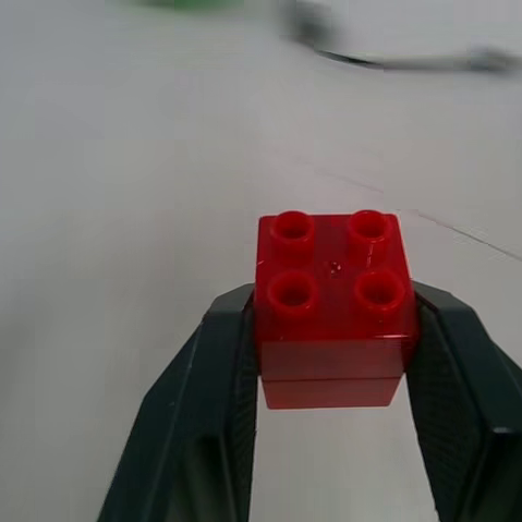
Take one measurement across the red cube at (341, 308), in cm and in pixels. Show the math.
Physical span ≈ 3.0 cm
Edge pixels: (254, 311), (416, 307)
Span in pixels = sqrt((416 - 254)^2 + (311 - 307)^2) = 162 px
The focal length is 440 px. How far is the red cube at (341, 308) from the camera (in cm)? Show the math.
Distance = focal length * physical span / span in pixels = 440 * 3.0 / 162 = 8.1 cm
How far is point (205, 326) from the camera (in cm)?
7.2
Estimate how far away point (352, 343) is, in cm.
7.9
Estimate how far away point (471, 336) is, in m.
0.069
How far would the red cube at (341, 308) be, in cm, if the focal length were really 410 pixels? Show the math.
Distance = focal length * physical span / span in pixels = 410 * 3.0 / 162 = 7.6 cm
